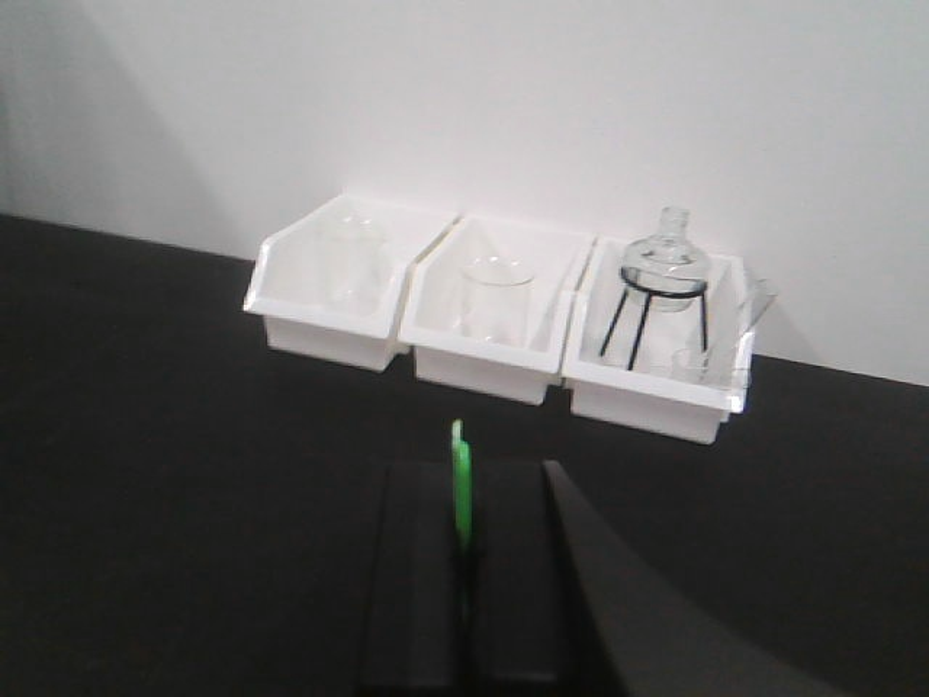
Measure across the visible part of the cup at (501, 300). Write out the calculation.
Actual span: about 6.9 cm
Edges: (461, 295), (529, 304)
Apparent span = sqrt((529 - 461)^2 + (304 - 295)^2) = 69 px
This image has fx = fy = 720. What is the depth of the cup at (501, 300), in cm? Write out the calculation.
Distance from the camera = focal length * actual span / apparent span = 720 * 6.9 / 69 = 72.0 cm
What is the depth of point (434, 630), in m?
0.081
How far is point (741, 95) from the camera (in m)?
0.726
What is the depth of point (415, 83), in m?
0.807
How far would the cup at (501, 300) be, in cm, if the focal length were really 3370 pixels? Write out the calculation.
Distance from the camera = focal length * actual span / apparent span = 3370 * 6.9 / 69 = 337.0 cm
